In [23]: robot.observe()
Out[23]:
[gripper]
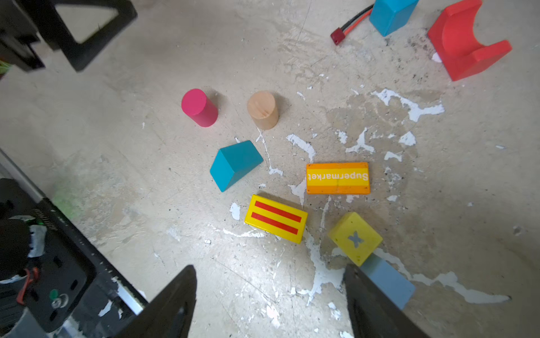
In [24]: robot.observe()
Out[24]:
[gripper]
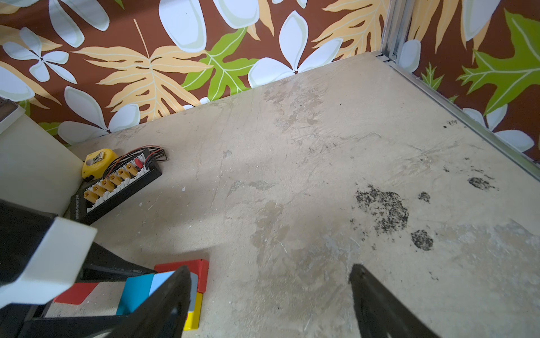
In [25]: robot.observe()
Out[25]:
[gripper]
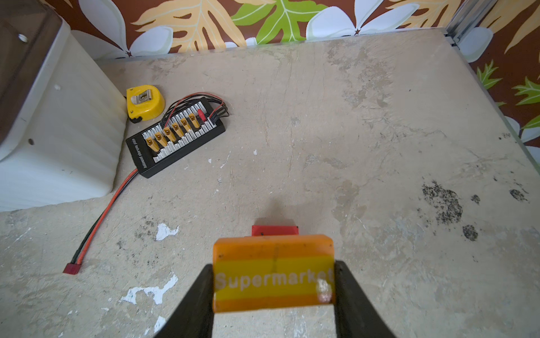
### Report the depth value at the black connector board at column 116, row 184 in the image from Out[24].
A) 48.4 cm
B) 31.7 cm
B) 31.7 cm

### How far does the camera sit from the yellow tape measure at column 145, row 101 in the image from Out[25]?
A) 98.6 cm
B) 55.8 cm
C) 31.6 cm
C) 31.6 cm

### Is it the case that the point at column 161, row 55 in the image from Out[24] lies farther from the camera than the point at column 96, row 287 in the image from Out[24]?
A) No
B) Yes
B) Yes

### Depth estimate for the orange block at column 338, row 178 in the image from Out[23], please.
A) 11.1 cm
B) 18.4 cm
B) 18.4 cm

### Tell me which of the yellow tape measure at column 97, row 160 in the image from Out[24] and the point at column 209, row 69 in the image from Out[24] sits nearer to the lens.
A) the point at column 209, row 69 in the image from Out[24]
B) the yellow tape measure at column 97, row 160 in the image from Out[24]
B) the yellow tape measure at column 97, row 160 in the image from Out[24]

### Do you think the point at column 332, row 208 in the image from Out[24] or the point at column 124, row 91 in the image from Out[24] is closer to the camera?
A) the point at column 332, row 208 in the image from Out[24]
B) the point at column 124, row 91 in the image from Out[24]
A) the point at column 332, row 208 in the image from Out[24]

